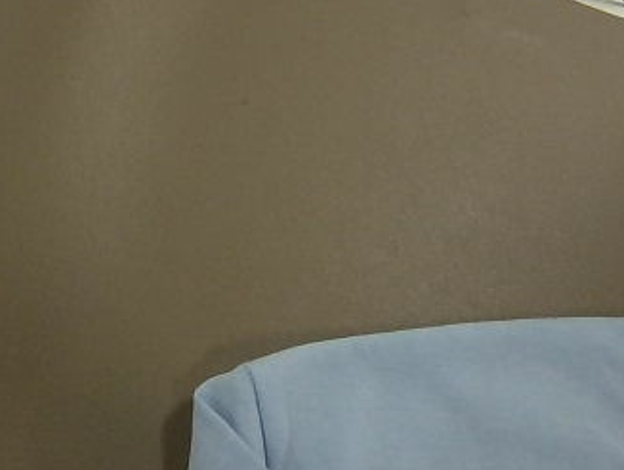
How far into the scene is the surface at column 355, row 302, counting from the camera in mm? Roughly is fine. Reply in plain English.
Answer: Approximately 293 millimetres.
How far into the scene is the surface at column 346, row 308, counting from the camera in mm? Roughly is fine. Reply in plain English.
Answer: Approximately 291 millimetres.
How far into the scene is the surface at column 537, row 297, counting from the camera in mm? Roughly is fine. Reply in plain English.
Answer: Approximately 320 millimetres.
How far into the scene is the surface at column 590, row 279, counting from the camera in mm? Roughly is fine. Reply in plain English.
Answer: Approximately 332 millimetres.
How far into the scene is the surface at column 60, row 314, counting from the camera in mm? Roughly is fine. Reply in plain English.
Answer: Approximately 255 millimetres.
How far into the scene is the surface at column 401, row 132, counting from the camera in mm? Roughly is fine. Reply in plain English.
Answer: Approximately 333 millimetres.
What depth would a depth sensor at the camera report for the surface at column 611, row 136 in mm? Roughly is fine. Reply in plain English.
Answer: 371 millimetres.
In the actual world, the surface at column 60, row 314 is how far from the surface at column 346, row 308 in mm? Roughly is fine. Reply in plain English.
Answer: About 91 millimetres apart.
